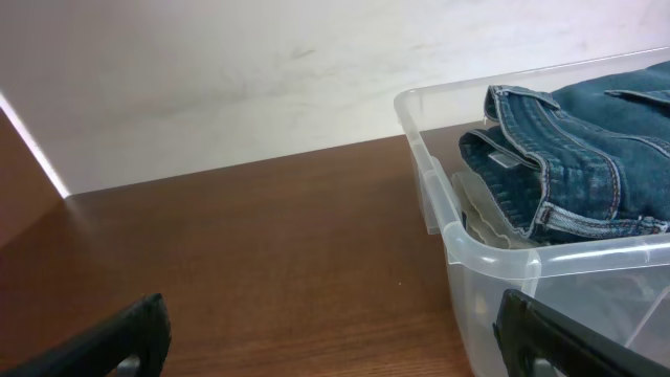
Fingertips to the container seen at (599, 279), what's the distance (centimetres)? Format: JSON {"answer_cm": 13.7}
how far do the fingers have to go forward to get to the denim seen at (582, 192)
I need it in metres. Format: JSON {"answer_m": 0.097}
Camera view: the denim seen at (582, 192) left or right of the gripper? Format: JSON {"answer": "right"}
